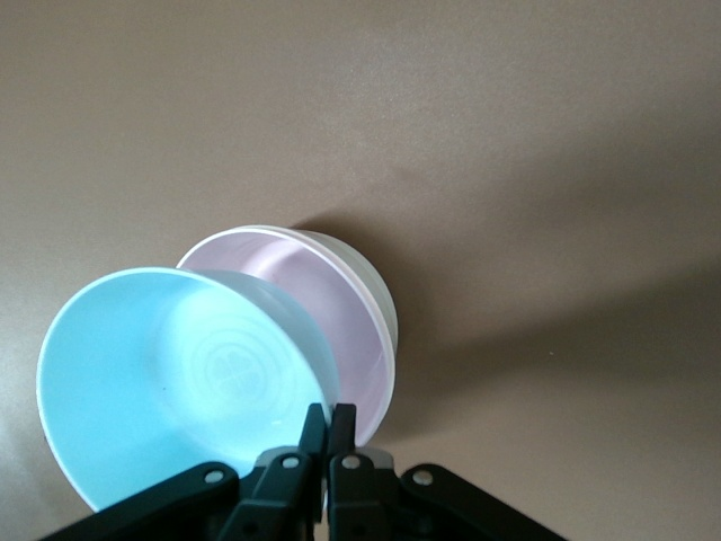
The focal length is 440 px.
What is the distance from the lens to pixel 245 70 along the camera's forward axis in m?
0.223

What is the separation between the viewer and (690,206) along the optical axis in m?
0.170

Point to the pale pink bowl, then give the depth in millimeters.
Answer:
[338,299], 224 millimeters

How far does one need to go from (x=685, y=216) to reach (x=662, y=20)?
7.4 cm

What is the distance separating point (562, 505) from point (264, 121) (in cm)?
25.1

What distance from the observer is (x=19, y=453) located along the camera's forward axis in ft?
1.310

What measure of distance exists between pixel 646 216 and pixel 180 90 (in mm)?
239

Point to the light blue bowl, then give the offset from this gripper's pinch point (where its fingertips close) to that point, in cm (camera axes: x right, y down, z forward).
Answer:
(170, 372), offset (-7.5, -1.5, 2.9)

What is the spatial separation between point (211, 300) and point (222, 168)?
93 mm

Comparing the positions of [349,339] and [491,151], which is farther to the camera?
[349,339]

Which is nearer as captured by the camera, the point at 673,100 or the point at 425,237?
the point at 673,100

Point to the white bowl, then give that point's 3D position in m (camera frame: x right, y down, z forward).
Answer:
(383, 294), at (0.010, 0.011, 0.211)

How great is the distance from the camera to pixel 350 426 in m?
0.141

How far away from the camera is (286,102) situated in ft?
0.721

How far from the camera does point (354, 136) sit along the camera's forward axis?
0.695 feet

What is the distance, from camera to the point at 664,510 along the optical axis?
0.668 ft

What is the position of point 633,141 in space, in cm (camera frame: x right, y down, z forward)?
(10.7, -5.2, 17.2)

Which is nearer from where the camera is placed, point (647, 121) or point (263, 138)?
point (647, 121)

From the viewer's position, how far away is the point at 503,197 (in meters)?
0.195

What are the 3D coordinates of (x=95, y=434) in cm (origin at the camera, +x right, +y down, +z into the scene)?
(-10.5, 6.4, 17.0)
